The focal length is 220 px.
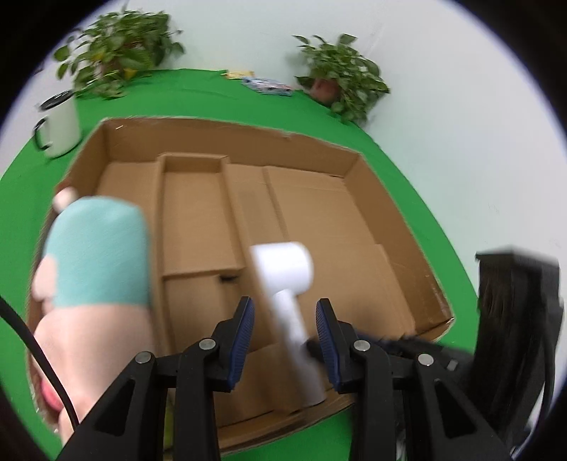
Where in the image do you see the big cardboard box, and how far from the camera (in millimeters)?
(230, 127), 261 millimeters

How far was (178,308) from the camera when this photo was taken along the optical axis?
0.466ft

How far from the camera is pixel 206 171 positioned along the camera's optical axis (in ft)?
0.709

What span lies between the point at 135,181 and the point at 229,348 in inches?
10.34

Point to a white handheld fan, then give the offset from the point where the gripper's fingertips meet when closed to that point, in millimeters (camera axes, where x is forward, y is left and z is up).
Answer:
(284, 270), offset (49, 2, 15)

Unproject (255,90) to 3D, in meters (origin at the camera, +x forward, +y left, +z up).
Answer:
(0.613, 0.106, 0.541)

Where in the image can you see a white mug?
(60, 128)

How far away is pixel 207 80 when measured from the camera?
554 mm

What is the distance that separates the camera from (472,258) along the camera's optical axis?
0.462 meters

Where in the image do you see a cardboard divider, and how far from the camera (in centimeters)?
(230, 213), 18.9 centimeters

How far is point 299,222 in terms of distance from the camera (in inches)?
11.39

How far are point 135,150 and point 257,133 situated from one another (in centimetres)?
18.0

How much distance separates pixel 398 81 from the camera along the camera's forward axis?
59.9 cm

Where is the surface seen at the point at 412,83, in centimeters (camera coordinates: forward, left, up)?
(54.6, -47.8, 61.8)

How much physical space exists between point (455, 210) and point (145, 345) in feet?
2.445

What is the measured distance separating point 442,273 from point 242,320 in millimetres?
491

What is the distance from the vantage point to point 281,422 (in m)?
0.108

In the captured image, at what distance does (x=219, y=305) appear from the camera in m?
0.159

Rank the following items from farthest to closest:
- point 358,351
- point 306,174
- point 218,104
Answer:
point 218,104 > point 306,174 > point 358,351

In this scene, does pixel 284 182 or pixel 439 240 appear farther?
pixel 439 240
